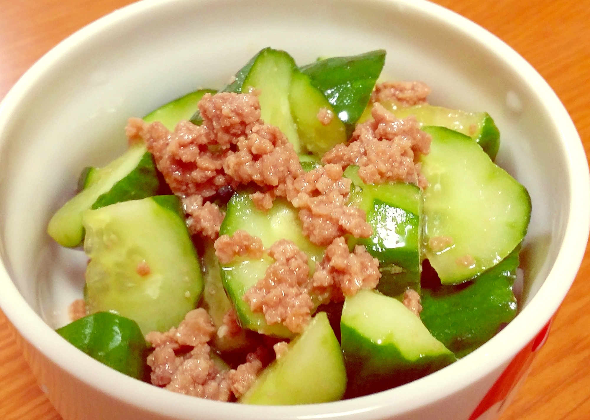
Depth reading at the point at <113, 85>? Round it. 0.20 metres
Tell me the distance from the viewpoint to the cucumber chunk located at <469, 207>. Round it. 0.18 metres
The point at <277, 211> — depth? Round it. 0.17 metres
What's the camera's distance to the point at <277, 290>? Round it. 0.16 metres
